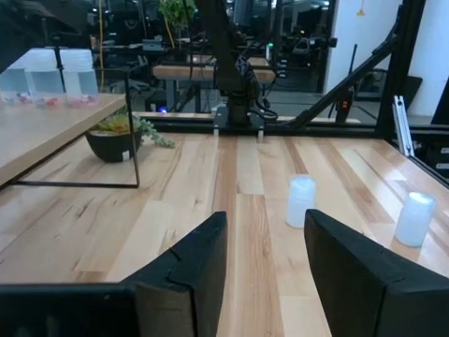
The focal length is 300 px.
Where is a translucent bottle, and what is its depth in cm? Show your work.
Pixel: (42, 73)
Endpoints: (28, 81), (60, 74)
Apparent size = √((60 − 28)² + (81 − 74)²) = 33 px
Real size ≈ 4.1 cm
Depth = focal length × real size ÷ apparent size = 300 × 4.1 ÷ 33 = 37.3 cm
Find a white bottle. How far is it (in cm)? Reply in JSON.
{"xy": [79, 79], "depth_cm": 36.7}
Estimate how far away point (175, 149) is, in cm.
65.0
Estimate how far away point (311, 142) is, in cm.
72.1
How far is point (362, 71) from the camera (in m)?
0.71
